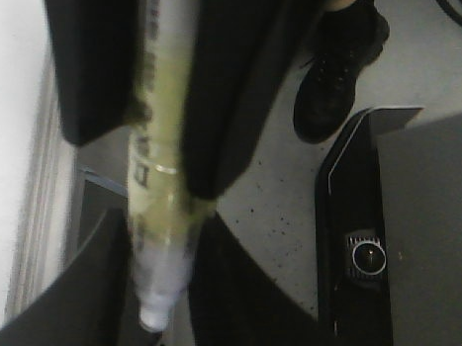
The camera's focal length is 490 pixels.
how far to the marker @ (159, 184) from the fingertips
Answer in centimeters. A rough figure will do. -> 4 cm
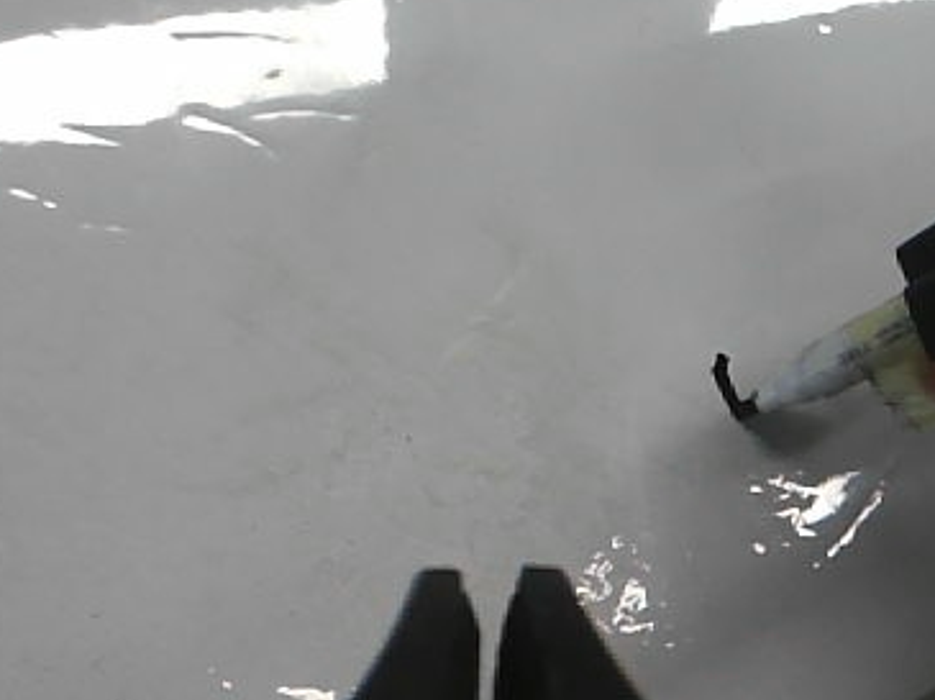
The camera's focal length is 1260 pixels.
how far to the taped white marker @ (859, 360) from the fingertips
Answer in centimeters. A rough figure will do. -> 24 cm
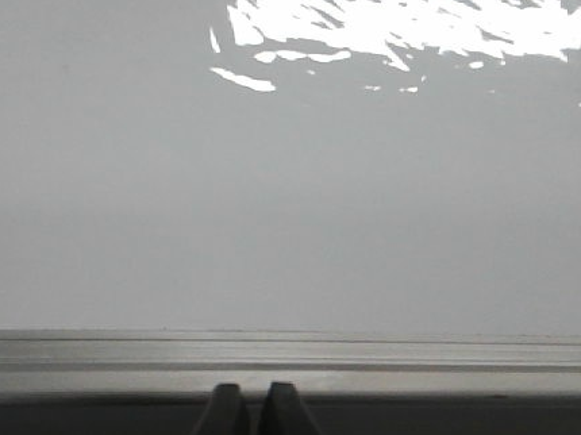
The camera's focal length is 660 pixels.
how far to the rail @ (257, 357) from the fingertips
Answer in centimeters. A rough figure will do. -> 7 cm
